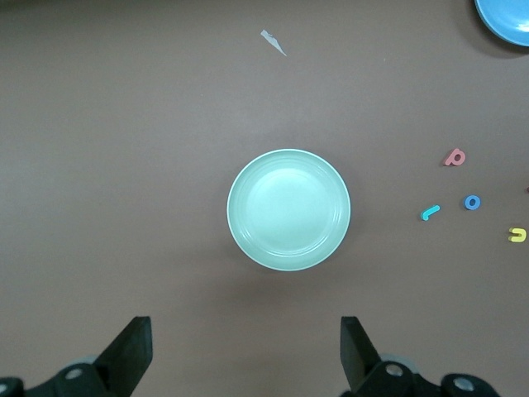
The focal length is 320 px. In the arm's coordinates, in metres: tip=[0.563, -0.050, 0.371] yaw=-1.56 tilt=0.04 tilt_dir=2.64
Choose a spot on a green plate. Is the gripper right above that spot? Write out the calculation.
Green plate: at (288, 208)
Where the gripper would land: (265, 211)
Offset right in the picture ≈ 0.039 m
Offset up in the picture ≈ 0.004 m
Picture right, in the arm's axes = (cos(yaw), sin(yaw)) = (cos(-1.56), sin(-1.56)) = (0.011, -1.000)
Picture up, in the arm's axes = (-sin(yaw), cos(yaw)) = (1.000, 0.011)
Move = offset right × picture right + offset up × picture up = 0.039 × (0.011, -1.000) + 0.004 × (1.000, 0.011) = (0.004, -0.039) m
New position = tip + move = (0.563, -0.050) + (0.004, -0.039) = (0.567, -0.089) m
Distance to move = √(0.004² + (-0.039)²) = 0.039 m
Lined up (within 0.02 m)? 0.039 ≥ 0.02, so no
